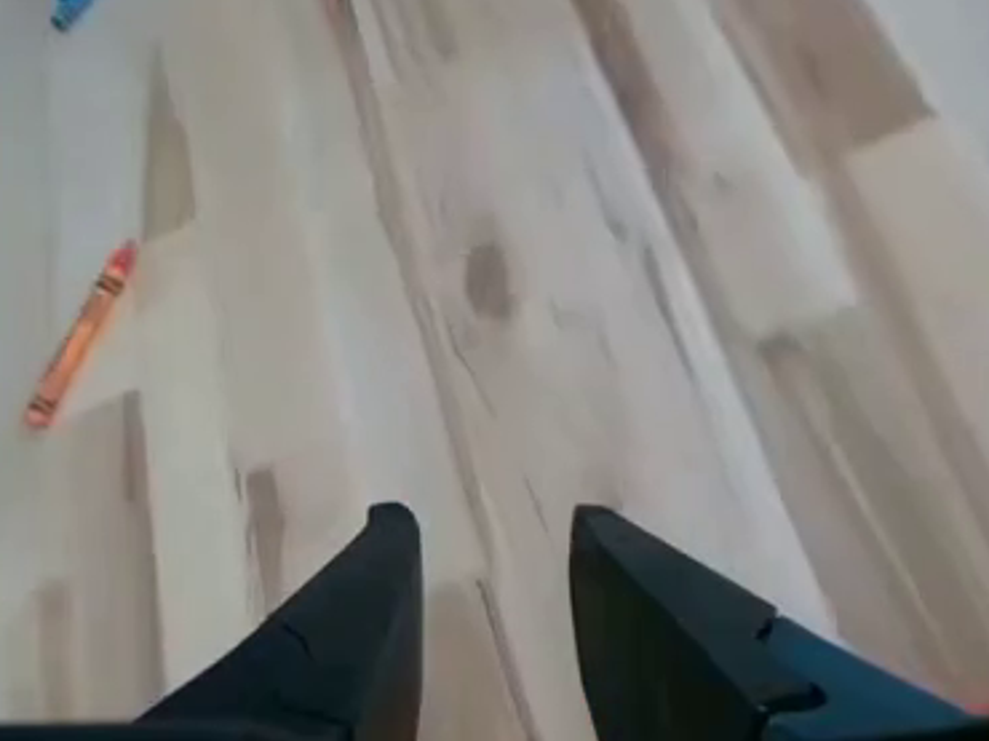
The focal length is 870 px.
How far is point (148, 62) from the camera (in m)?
0.43
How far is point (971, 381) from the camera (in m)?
0.24
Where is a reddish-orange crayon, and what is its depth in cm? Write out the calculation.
Position in the image: (108, 287)
Edge pixels: (31, 427), (132, 244)
Size in pixels = sqrt((132 - 31)^2 + (427 - 244)^2) = 209 px
True size: about 9.3 cm
Depth = focal length * true size / size in pixels = 870 * 9.3 / 209 = 38.7 cm
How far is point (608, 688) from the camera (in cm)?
8.9
